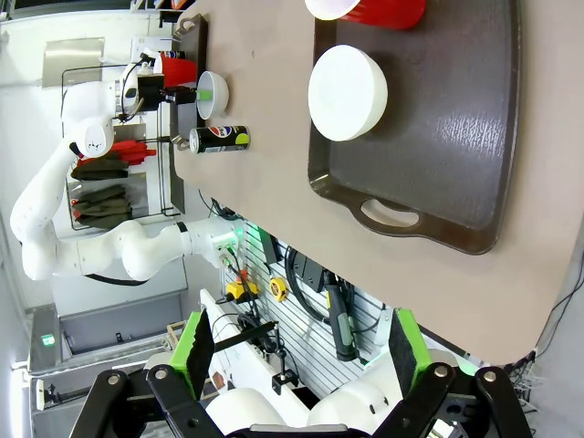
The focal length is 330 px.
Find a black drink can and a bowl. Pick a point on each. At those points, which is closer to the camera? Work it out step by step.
Black drink can: pixel (215, 139), depth ≈ 61.8 cm
Bowl: pixel (348, 87), depth ≈ 34.2 cm
Depths: 34.2 < 61.8
Closer to the camera: bowl
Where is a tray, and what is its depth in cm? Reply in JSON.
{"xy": [434, 160], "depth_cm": 33.3}
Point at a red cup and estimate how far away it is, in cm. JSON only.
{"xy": [392, 14], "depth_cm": 27.4}
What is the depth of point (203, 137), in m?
0.605
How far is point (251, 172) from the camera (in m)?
0.680
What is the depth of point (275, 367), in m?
1.061
